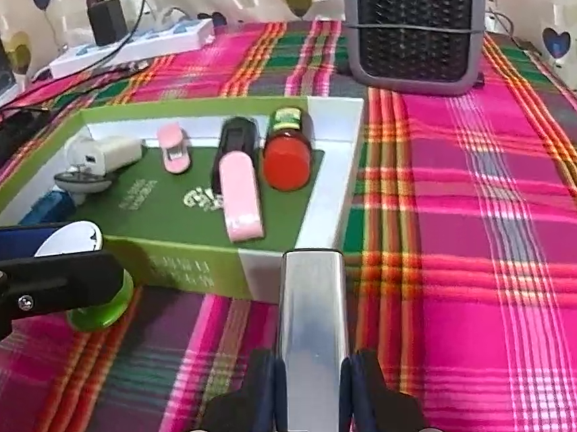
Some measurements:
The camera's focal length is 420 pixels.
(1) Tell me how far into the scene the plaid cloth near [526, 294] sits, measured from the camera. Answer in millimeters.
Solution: approx. 187 mm
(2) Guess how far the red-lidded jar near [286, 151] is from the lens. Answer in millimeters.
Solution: approx. 232 mm
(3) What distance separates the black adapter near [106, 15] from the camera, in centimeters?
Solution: approx. 46.4 cm
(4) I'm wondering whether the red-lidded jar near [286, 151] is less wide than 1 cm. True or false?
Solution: false
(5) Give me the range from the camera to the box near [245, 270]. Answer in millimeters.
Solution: approx. 181 mm
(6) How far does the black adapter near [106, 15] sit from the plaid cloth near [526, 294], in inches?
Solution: approx. 23.6 in
